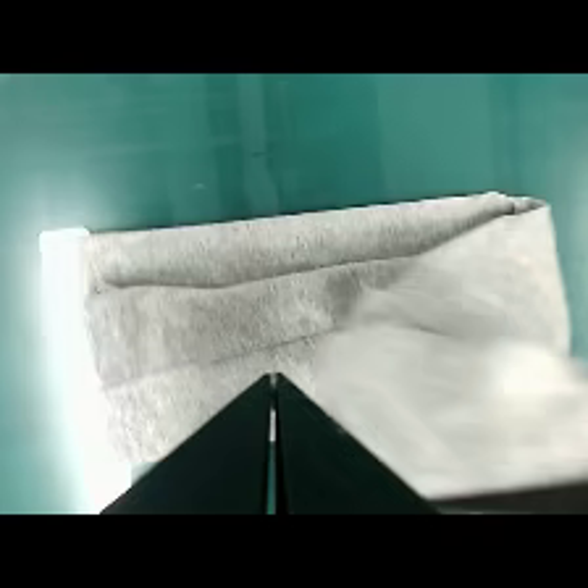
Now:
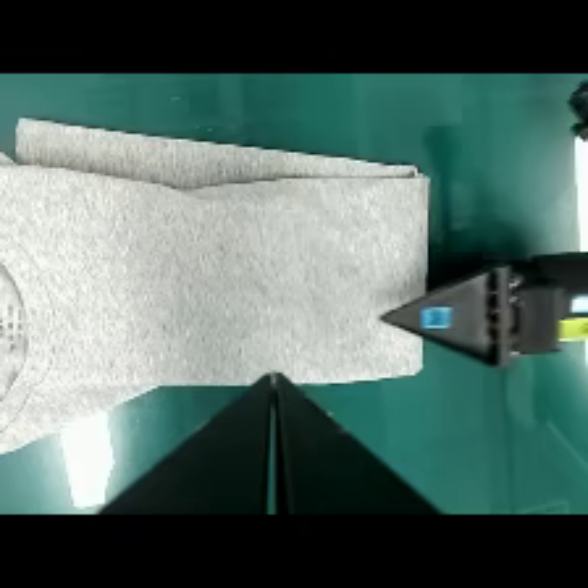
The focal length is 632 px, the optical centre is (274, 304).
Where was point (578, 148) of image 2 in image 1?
out of view
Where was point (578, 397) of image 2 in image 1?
out of view
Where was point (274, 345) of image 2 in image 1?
hidden
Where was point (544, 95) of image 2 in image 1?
out of view
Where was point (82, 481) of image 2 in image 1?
out of view
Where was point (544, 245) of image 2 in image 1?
out of view
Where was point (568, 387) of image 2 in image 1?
out of view
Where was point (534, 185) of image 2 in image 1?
out of view
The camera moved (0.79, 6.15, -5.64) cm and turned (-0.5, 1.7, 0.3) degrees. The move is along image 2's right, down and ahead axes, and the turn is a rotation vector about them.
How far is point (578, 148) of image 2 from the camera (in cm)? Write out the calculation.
In image 1: out of view, so can't triangulate
Depth ≈ 42.7 cm
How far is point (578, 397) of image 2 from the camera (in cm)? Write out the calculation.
In image 1: out of view, so can't triangulate
Depth ≈ 46.5 cm
